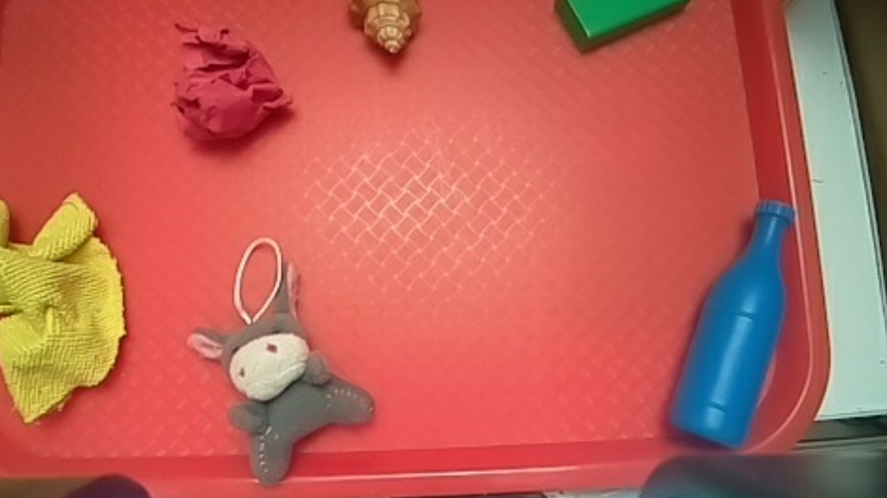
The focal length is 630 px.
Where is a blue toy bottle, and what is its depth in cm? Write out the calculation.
Position in the image: (735, 332)
Edge pixels: (702, 307), (780, 333)
Span in pixels = sqrt((780 - 702)^2 + (333 - 307)^2) = 82 px
Real span: about 3.4 cm
Depth = focal length * real span / span in pixels = 630 * 3.4 / 82 = 26.1 cm
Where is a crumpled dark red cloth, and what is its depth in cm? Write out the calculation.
Position in the image: (225, 83)
Edge pixels: (175, 83), (283, 88)
Span in pixels = sqrt((283 - 175)^2 + (88 - 83)^2) = 108 px
Real span: about 4.8 cm
Depth = focal length * real span / span in pixels = 630 * 4.8 / 108 = 28.0 cm
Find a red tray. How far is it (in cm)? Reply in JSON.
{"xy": [374, 455], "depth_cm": 27.9}
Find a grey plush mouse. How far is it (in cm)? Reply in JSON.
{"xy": [280, 378], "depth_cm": 24.9}
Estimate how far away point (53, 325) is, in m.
0.274
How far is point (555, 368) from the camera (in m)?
0.285
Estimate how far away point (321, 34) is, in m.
0.306
